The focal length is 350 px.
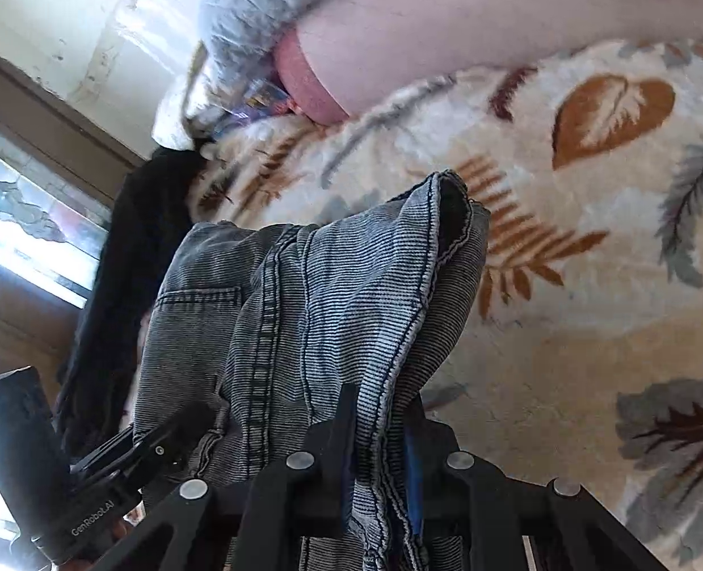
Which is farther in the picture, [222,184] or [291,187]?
[222,184]

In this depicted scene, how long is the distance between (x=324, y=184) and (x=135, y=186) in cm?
43.0

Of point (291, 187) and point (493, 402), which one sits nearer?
point (493, 402)

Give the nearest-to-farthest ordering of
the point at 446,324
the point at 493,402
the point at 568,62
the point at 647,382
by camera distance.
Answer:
1. the point at 446,324
2. the point at 647,382
3. the point at 493,402
4. the point at 568,62

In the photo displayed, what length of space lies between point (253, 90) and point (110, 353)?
528mm

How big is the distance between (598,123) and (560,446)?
0.26m

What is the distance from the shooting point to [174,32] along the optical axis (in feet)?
3.30

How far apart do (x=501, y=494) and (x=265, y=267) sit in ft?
0.49

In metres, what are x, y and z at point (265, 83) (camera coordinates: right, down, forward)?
(-0.153, -0.350, 0.519)

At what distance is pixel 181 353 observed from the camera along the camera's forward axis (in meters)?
0.18

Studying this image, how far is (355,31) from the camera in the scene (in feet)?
1.28

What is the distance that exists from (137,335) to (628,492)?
684mm

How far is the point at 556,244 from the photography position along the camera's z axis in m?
0.21

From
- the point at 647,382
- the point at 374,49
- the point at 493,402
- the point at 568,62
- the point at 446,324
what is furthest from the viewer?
the point at 374,49

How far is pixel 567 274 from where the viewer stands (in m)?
0.20

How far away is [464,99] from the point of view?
0.34 m

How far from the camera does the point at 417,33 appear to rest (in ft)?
1.18

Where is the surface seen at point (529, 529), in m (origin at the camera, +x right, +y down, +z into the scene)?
(0.040, 0.056, 0.058)

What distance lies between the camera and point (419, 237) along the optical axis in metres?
0.12

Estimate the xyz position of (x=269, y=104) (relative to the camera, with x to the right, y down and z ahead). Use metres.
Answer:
(-0.149, -0.320, 0.550)

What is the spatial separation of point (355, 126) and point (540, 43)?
276 mm

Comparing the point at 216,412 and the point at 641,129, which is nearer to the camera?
the point at 216,412

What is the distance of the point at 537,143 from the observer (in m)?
0.25
